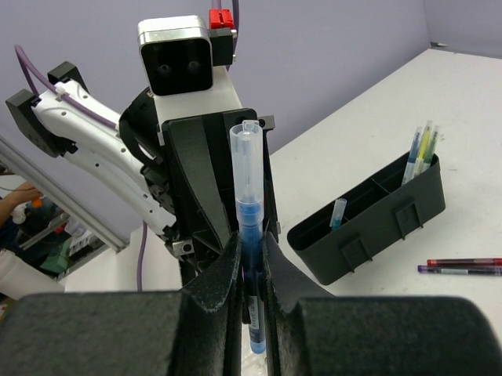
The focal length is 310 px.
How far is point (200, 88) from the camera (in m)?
0.205
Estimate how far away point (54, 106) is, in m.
0.367
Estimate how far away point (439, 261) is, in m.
0.414
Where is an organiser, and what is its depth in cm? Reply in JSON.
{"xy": [376, 227], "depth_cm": 44.0}
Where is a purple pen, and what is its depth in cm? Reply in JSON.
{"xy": [459, 270], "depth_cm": 39.5}
